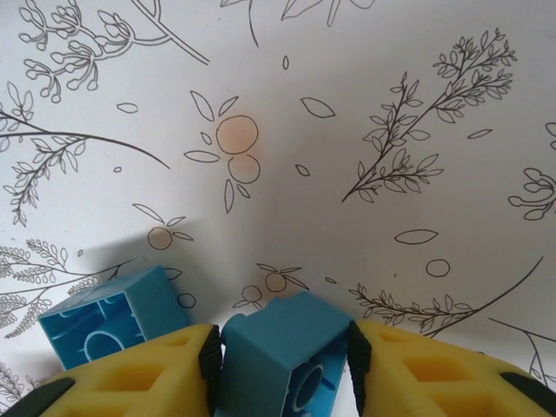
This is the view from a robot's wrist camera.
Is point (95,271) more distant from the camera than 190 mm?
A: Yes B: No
B
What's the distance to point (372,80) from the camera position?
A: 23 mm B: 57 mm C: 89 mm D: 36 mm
C
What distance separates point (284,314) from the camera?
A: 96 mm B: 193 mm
A
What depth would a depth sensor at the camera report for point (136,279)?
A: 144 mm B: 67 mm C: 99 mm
C
